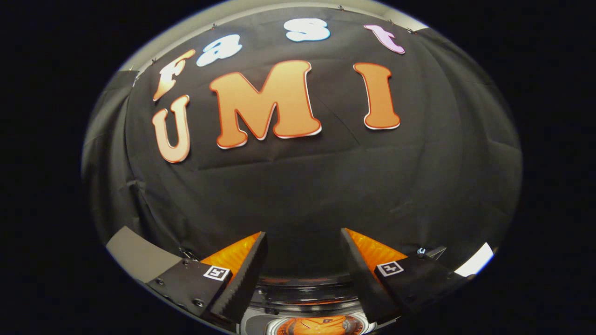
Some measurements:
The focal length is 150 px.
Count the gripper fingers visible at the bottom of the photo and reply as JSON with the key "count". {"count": 2}
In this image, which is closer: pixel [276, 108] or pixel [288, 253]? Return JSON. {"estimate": "pixel [276, 108]"}
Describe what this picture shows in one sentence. A fisheye view from a gripper with two black and orange fingers shows colourful cut-out letters spelling "Fast UMI" on a black cloth backdrop.
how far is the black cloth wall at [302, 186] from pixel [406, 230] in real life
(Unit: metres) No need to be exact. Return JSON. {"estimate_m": 0.70}
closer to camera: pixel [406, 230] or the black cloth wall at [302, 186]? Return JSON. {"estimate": "black cloth wall at [302, 186]"}
